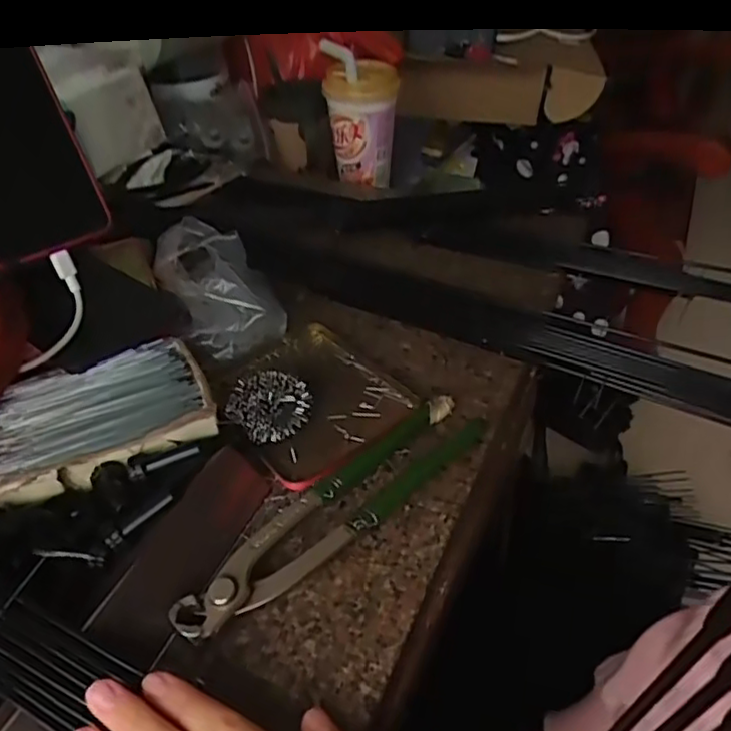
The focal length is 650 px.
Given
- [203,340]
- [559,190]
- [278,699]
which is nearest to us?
[278,699]

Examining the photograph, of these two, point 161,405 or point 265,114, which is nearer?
point 161,405

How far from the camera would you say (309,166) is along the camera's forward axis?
78.5 centimetres

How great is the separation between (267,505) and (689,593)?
2.948ft

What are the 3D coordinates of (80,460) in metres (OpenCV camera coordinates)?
(-0.151, 0.050, 0.347)

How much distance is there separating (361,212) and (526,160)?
850 millimetres

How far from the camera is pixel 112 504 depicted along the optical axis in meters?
0.34

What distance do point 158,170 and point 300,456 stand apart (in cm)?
41.5

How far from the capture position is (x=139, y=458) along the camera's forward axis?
35.6 centimetres

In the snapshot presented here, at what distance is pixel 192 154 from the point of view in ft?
2.37

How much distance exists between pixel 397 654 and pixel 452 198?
40.6 cm

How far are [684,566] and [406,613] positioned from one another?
0.92 meters

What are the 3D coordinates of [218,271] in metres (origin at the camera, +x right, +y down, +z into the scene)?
(-0.102, -0.065, 0.454)

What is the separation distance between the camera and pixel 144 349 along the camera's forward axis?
0.41 m

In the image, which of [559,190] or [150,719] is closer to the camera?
[150,719]

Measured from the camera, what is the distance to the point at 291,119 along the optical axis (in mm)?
764

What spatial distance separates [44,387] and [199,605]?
178 millimetres

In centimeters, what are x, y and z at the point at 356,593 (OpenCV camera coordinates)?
(-0.4, 11.1, 31.9)

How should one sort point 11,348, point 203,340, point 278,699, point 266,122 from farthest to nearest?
point 266,122, point 203,340, point 11,348, point 278,699

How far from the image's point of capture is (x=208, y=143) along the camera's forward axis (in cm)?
72.0

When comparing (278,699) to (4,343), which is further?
(4,343)

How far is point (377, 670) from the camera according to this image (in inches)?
11.42

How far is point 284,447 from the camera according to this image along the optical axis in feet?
1.28
